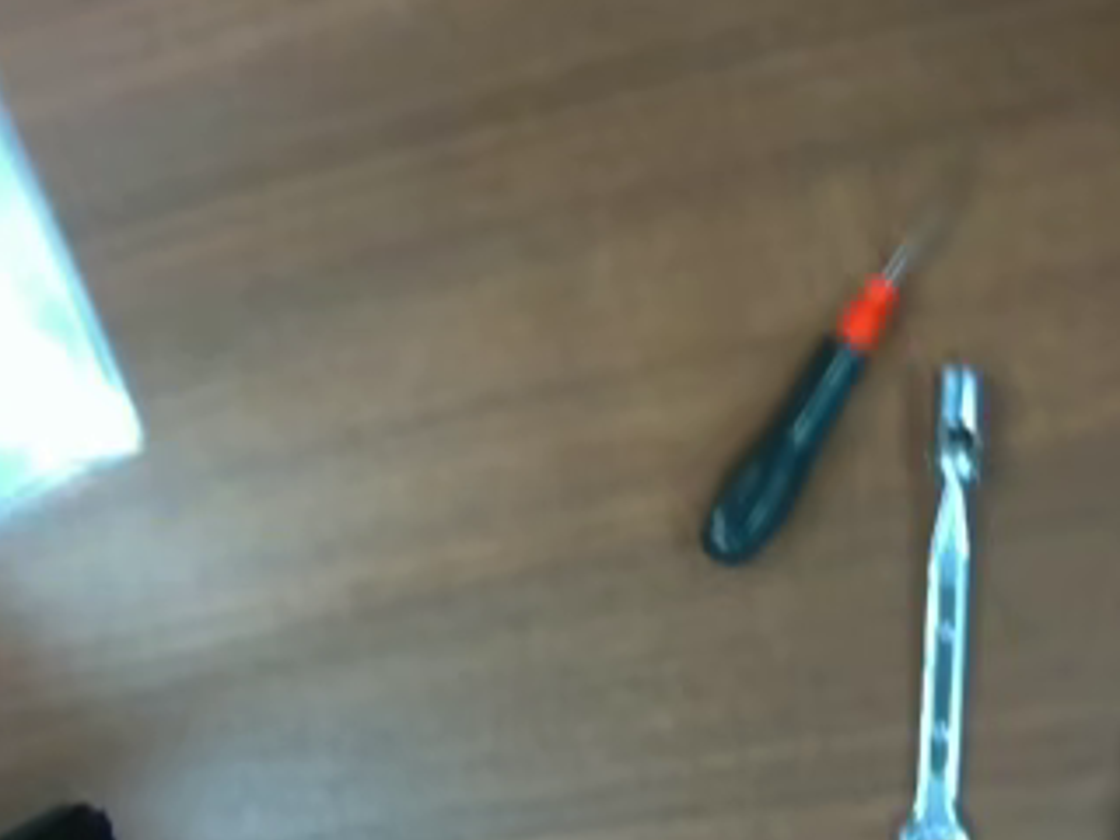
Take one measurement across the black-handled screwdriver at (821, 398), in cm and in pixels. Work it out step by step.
True size ≈ 14.4 cm
Edges: (715, 559), (963, 186)
Apparent size = √((963 − 715)² + (559 − 186)²) = 448 px
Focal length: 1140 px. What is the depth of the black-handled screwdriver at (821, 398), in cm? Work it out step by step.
Depth = focal length × true size ÷ apparent size = 1140 × 14.4 ÷ 448 = 36.6 cm
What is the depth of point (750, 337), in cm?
36.4
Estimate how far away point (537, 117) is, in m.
0.390
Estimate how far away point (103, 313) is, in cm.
40.0
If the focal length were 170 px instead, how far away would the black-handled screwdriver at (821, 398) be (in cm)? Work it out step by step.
Depth = focal length × true size ÷ apparent size = 170 × 14.4 ÷ 448 = 5.5 cm
